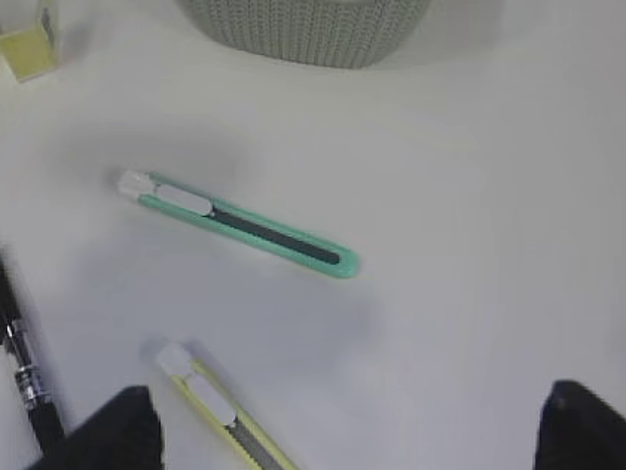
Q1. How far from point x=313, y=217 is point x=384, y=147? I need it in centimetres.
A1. They're about 6.0cm apart.

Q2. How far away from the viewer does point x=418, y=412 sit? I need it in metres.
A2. Its depth is about 0.358m.

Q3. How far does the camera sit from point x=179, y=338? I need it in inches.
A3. 14.3in.

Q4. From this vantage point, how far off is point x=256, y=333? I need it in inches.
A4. Point x=256, y=333 sits about 14.4in away.

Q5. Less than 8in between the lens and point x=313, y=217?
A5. no

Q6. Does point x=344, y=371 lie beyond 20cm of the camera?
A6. yes

